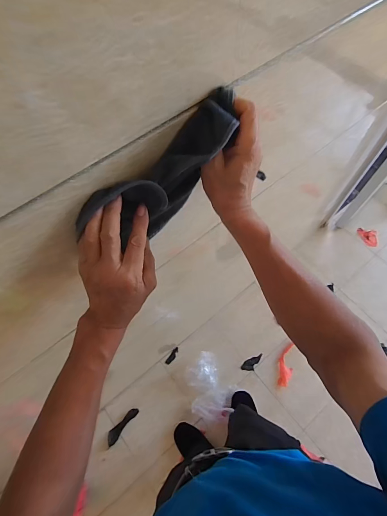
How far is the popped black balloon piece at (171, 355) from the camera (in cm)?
128.1
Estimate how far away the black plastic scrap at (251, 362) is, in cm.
126.0
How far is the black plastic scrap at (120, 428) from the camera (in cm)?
113.3
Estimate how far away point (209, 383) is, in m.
1.153
